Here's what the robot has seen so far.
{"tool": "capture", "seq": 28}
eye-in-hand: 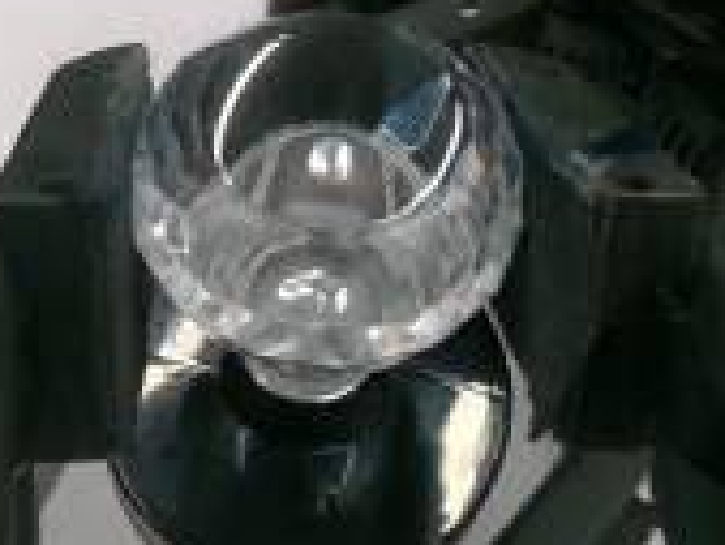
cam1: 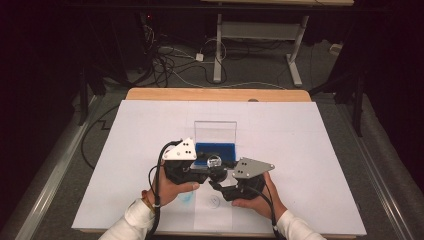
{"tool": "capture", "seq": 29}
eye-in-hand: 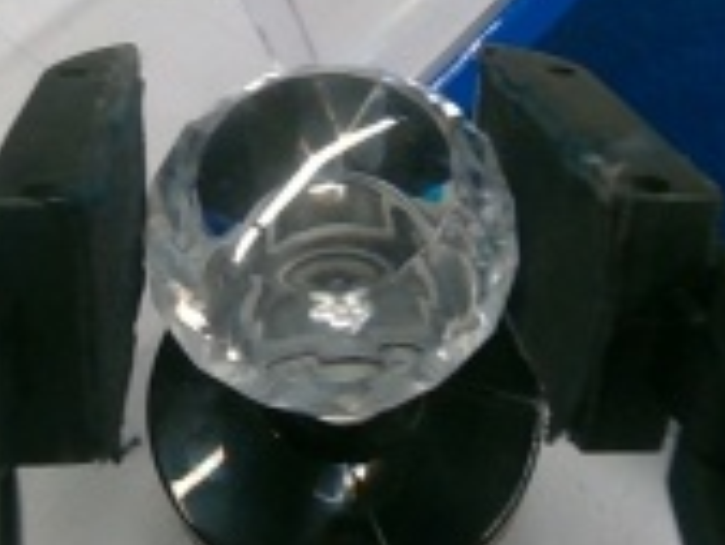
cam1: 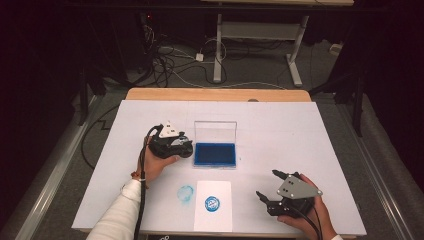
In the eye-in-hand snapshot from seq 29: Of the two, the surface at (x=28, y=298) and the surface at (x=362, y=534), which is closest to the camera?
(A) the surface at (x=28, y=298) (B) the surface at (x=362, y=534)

A

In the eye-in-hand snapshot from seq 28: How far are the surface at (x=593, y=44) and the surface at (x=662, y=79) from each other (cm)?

1.2 cm

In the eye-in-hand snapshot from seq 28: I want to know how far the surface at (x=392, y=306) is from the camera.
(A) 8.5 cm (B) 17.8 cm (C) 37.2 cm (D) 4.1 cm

A

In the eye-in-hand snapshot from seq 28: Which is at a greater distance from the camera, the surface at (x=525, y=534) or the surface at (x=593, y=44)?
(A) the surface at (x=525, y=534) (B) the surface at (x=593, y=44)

B

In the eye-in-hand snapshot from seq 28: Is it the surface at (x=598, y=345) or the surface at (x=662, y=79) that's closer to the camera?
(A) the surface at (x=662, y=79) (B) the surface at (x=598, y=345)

B

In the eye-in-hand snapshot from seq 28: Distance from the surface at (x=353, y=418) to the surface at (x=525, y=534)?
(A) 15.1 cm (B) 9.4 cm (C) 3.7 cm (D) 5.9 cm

C

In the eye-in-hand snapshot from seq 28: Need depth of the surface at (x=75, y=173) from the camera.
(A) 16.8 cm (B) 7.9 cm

B

